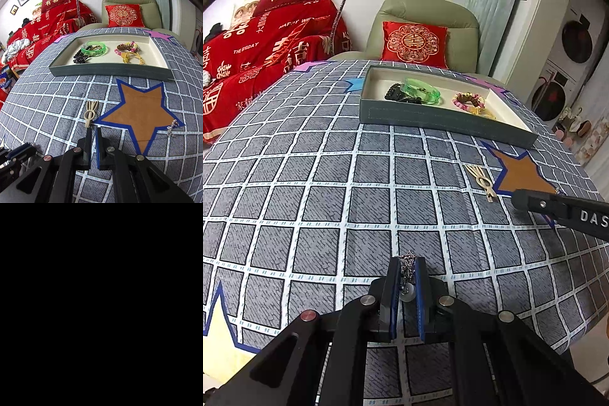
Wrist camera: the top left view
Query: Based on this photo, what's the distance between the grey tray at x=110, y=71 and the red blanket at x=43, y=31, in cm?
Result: 194.6 centimetres
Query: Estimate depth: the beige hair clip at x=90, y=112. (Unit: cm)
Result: 16.2 centimetres
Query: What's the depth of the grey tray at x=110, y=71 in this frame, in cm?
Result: 19.5 centimetres
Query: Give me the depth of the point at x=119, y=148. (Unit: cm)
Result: 12.4 centimetres
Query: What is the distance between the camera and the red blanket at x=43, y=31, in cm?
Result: 119.9 centimetres
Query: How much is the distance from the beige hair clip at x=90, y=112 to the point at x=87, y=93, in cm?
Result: 4.2 centimetres
